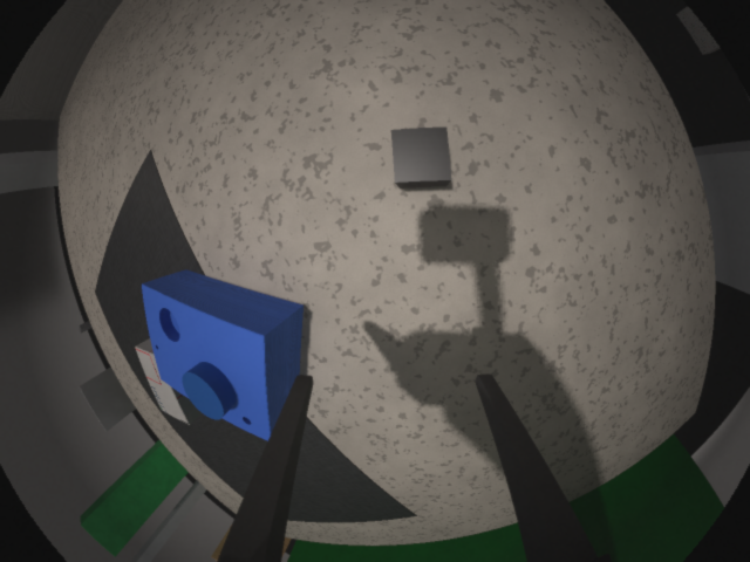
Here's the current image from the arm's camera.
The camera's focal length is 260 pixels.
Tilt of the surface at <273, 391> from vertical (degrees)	0°
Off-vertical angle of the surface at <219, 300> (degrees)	0°
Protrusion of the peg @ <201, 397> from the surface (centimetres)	1.4 cm
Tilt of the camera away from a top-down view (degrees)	18°
